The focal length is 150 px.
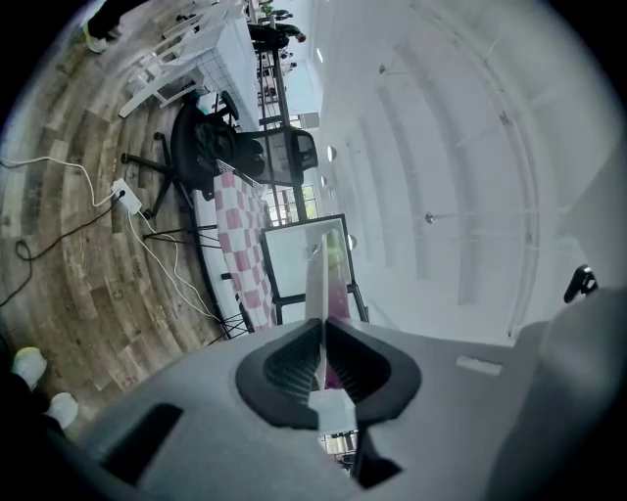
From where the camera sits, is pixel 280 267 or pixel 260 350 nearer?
pixel 260 350

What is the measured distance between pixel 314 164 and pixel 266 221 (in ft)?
1.911

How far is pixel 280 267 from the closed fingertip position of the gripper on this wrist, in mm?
753

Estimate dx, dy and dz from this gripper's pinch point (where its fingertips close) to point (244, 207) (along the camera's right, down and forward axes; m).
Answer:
(-0.349, -0.254, 0.561)

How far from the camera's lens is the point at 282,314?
75.7 centimetres

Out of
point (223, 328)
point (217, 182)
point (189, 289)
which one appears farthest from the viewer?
point (223, 328)

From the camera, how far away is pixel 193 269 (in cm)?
110.1

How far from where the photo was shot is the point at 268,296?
30.72 inches

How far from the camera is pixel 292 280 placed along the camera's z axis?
845 millimetres

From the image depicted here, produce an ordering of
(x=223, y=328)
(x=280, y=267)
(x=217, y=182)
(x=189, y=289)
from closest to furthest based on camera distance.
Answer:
1. (x=217, y=182)
2. (x=280, y=267)
3. (x=189, y=289)
4. (x=223, y=328)

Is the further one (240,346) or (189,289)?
(189,289)

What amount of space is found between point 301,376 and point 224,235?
64.2 cm

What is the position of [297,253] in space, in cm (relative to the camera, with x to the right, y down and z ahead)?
(-9.5, 2.9, 83.1)

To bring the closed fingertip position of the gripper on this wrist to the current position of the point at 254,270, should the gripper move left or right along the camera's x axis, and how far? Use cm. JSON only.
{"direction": "left", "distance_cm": 29.2}

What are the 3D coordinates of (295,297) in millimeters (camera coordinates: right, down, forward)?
(-107, 280, 812)

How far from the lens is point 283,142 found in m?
1.008

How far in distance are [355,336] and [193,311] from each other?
57.71 inches

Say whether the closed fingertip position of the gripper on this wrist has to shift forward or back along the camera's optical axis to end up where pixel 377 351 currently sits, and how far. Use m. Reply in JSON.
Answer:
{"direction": "back", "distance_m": 0.049}

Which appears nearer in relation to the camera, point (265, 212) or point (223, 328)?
point (265, 212)

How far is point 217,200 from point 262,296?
0.498m

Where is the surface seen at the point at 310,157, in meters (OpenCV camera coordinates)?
(-0.033, -0.724, 1.055)

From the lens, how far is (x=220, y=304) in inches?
50.28

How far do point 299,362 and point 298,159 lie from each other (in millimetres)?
1245

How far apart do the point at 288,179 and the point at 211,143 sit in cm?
58.7

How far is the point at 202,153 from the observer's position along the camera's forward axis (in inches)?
25.54

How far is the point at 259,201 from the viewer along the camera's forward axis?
3.015ft

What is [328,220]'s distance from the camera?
0.813 metres
